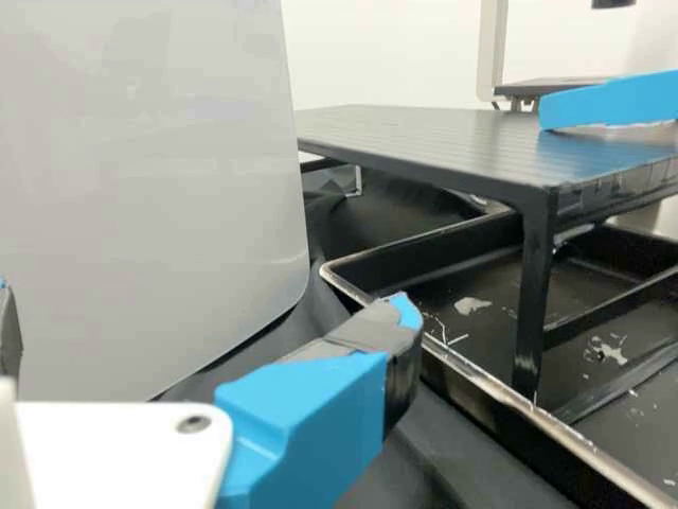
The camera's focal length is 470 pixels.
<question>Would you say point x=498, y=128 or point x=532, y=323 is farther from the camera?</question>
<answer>Point x=498, y=128</answer>
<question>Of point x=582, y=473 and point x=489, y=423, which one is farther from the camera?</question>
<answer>Point x=489, y=423</answer>
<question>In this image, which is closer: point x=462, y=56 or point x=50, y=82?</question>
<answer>Point x=50, y=82</answer>
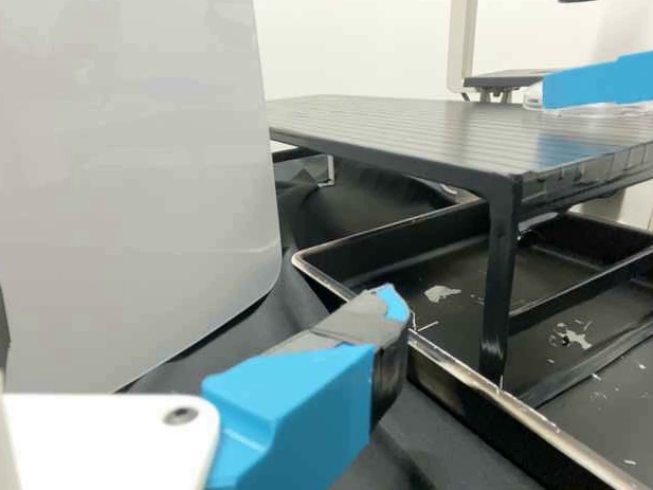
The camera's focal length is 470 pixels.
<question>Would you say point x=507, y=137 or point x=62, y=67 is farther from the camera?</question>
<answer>Point x=507, y=137</answer>
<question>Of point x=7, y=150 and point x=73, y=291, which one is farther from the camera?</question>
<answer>Point x=73, y=291</answer>
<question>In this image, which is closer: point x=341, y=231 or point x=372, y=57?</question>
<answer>Point x=341, y=231</answer>
